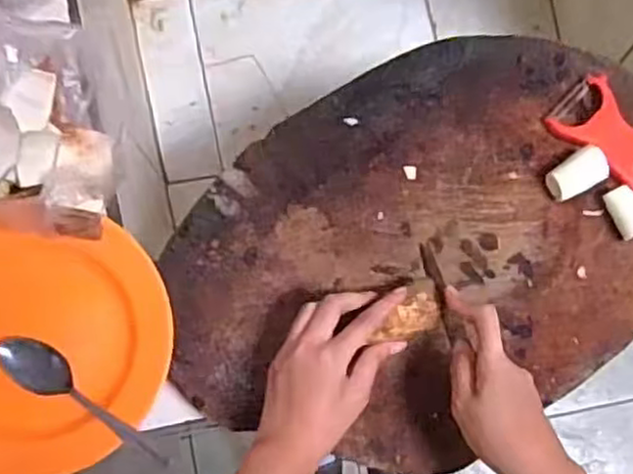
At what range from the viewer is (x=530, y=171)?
23.07 inches

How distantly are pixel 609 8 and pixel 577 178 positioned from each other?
0.321 metres

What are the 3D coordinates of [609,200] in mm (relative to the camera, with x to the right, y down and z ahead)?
(242, -28, 571)

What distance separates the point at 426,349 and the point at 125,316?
0.780ft

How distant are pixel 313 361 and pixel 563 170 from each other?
257mm

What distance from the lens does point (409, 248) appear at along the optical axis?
57.9cm

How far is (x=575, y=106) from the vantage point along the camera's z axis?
23.59 inches

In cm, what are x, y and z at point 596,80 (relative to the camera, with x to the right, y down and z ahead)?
(23.8, -12.9, 60.2)

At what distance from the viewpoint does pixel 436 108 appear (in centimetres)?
60.5

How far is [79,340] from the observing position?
574 millimetres

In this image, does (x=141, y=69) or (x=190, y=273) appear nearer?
(x=190, y=273)

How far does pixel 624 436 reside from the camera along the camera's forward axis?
1287 mm

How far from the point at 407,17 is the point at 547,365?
56.3 cm

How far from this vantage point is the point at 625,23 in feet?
2.487

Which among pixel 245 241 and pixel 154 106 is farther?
pixel 154 106

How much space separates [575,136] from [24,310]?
462 mm

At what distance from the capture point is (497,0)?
0.950m

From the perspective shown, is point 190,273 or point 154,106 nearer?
point 190,273

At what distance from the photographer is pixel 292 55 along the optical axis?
94.3 cm

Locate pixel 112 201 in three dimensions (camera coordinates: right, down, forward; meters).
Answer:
(-0.163, -0.024, 0.614)

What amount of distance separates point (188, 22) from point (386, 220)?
0.495 meters
